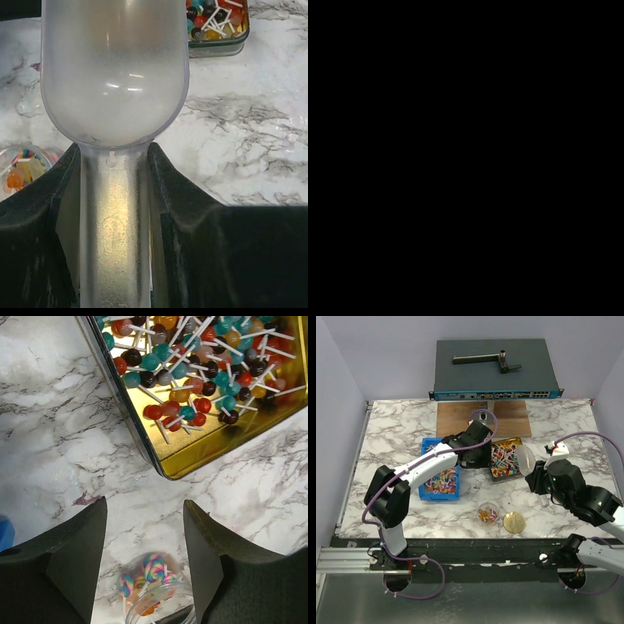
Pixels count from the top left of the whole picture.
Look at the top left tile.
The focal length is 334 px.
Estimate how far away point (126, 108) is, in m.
0.123
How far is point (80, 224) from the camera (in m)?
0.110
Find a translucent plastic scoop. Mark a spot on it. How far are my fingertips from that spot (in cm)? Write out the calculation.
Where the fingertips would meet: pixel (119, 150), depth ≈ 14.9 cm
Translucent plastic scoop: pixel (114, 28), depth ≈ 12.3 cm
Ahead = object depth − fingertip depth = 12.3 − 14.9 = -2.6 cm
Right of the fingertips ≈ -0.1 cm
Down from the fingertips ≈ -4.8 cm
Distance = √(ahead² + right² + down²) = √((-2.6)² + (-0.1)² + (-4.8)²) = 5.5 cm
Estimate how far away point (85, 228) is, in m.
0.116
